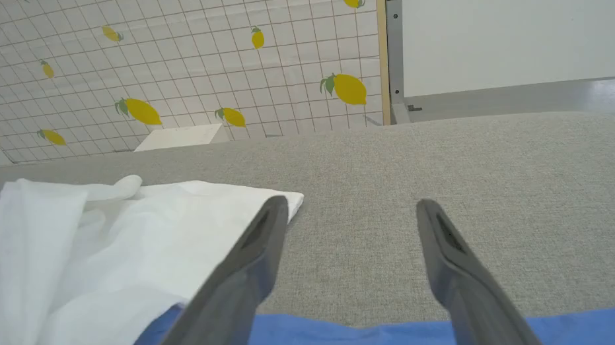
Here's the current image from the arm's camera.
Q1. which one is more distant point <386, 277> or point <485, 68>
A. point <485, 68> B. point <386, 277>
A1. A

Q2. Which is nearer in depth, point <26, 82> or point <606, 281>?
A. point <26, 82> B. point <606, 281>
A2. B

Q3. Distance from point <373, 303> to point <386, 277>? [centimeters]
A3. 2.1 centimeters

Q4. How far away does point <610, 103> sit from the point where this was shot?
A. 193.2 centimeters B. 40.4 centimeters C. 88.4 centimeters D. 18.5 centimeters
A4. C

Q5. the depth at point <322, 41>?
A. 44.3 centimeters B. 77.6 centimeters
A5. B

